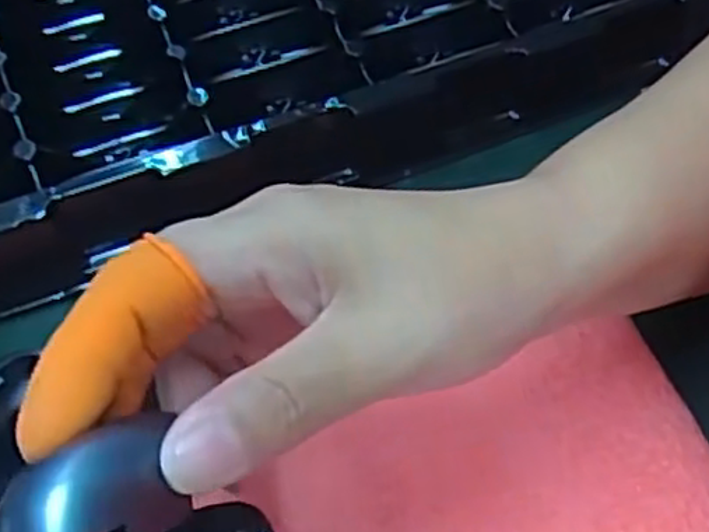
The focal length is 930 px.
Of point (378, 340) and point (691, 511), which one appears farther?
point (691, 511)

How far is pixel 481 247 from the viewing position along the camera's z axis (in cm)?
23.4

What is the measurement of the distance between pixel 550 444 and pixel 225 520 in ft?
0.44

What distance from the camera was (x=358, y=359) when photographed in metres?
0.22

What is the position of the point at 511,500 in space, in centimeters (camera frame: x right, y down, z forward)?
(5.2, 7.8, 30.5)

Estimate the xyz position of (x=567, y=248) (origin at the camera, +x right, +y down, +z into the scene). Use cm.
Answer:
(5.7, -0.5, 24.6)

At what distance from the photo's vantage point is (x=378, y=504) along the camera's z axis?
30.7 centimetres

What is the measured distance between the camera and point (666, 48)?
1.388ft

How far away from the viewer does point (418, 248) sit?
22.9cm

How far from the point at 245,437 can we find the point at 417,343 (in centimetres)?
4.6

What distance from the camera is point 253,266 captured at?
22.8 centimetres

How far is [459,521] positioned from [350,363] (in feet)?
0.36

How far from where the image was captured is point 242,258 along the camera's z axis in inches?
9.00

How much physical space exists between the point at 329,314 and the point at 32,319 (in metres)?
0.20

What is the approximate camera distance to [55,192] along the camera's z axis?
1.184 ft

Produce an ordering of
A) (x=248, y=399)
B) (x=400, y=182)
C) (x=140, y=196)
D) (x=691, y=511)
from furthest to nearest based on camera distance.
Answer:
(x=400, y=182), (x=140, y=196), (x=691, y=511), (x=248, y=399)

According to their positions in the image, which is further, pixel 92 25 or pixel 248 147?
pixel 92 25

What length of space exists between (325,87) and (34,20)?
0.16 m

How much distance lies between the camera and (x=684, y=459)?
30.7 centimetres

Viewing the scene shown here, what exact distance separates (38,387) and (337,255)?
0.07 metres

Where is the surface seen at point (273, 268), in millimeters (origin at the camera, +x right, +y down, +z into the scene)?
(-19, 1, 229)

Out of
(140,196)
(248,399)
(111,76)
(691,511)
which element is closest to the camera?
(248,399)

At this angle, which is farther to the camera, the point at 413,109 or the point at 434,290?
the point at 413,109
